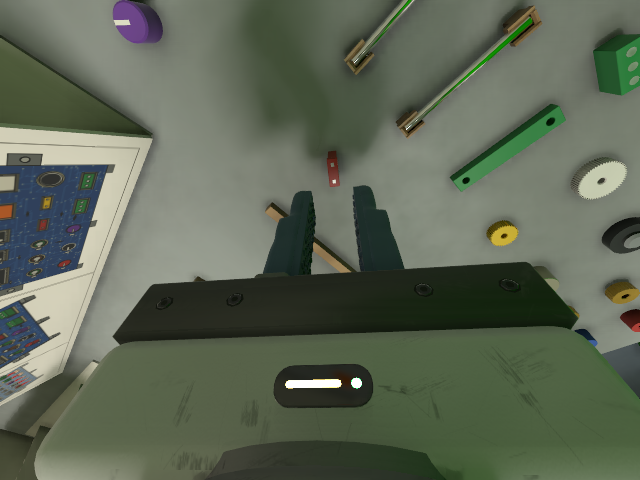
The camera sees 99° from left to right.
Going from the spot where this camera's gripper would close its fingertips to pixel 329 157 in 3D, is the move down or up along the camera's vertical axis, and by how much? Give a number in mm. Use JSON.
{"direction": "up", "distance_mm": 34}

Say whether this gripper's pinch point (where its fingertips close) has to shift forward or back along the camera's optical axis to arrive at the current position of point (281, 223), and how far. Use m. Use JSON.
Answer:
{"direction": "back", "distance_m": 0.033}

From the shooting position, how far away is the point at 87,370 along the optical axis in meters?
0.392

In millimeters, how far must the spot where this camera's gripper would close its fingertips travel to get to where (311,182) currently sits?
53

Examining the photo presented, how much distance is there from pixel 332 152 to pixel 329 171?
17 mm

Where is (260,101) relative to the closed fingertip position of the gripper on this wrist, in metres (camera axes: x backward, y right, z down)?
(-0.015, -0.047, -0.068)

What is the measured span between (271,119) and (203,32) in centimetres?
5.8

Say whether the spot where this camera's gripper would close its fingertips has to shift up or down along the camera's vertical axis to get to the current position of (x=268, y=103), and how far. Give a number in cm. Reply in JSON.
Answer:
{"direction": "up", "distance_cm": 6.7}

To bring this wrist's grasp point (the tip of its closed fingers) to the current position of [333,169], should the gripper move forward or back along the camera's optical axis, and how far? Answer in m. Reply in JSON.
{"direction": "forward", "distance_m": 0.021}

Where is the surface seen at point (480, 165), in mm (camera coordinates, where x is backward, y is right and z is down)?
(-187, 111, -51)

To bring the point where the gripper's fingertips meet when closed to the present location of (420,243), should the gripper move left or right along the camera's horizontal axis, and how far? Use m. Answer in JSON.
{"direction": "right", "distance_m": 0.080}

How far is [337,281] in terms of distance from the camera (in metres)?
0.076

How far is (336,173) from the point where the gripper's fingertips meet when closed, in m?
0.032

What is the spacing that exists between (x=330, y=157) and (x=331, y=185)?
0.019 meters

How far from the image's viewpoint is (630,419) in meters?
0.043

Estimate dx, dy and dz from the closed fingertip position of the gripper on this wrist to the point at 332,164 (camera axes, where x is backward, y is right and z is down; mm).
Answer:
(-19, 0, -28)

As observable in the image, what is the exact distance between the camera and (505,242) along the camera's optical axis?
223 mm

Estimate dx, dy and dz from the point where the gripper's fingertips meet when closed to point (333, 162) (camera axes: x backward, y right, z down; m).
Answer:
(-0.018, 0.001, -0.029)

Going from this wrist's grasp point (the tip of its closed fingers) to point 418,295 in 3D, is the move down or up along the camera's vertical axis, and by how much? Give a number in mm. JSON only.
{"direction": "down", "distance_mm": 36}

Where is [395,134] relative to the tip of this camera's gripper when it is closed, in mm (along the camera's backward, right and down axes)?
(-23, 43, -50)
